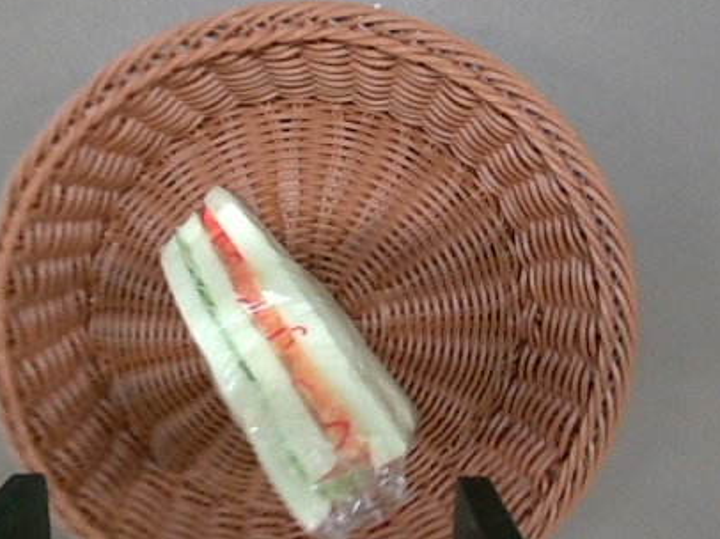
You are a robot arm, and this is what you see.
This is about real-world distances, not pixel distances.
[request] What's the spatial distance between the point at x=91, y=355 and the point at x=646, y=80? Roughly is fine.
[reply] 31 cm.
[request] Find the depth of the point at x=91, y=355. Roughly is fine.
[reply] 34 cm.
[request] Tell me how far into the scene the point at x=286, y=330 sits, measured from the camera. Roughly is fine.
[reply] 27 cm.
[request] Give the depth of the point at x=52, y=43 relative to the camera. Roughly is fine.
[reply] 32 cm.
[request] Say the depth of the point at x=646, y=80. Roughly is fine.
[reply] 35 cm.
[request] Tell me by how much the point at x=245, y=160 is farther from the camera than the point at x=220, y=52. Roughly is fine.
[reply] 5 cm.
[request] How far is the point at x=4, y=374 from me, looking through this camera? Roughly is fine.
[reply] 30 cm.
